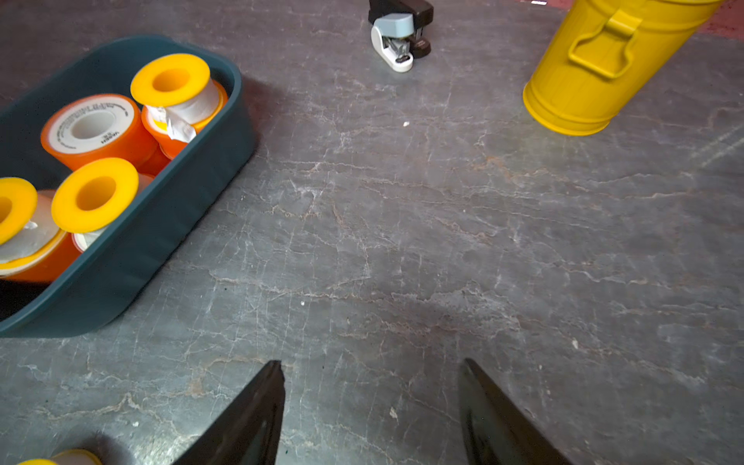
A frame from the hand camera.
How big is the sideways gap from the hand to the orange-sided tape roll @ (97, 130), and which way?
left 23.8 centimetres
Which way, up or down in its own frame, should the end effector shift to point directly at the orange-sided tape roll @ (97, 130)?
up
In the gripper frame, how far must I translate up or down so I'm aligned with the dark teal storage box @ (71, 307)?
down 2.5 centimetres
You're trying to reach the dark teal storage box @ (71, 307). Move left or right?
left
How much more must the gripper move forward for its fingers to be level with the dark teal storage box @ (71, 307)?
about 5.9 centimetres
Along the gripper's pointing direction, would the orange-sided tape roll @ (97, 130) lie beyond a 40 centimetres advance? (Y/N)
N
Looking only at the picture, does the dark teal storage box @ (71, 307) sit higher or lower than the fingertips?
higher
